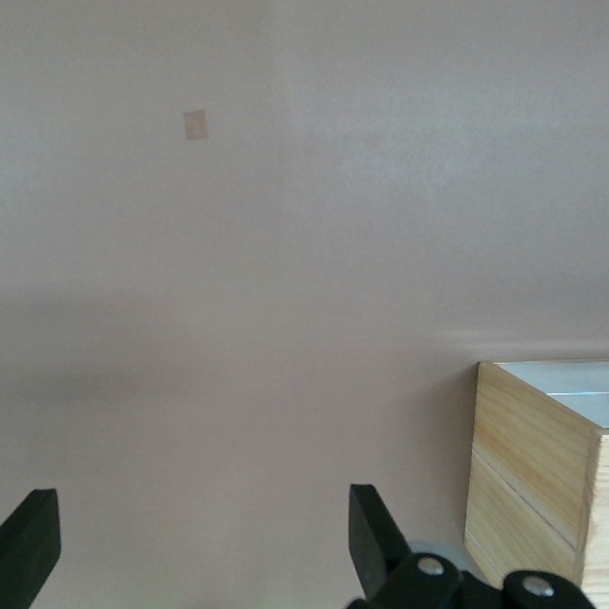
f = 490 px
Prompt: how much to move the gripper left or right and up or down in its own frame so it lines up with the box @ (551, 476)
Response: Right by 309 millimetres / down by 123 millimetres.

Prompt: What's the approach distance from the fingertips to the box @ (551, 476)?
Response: 291 millimetres.

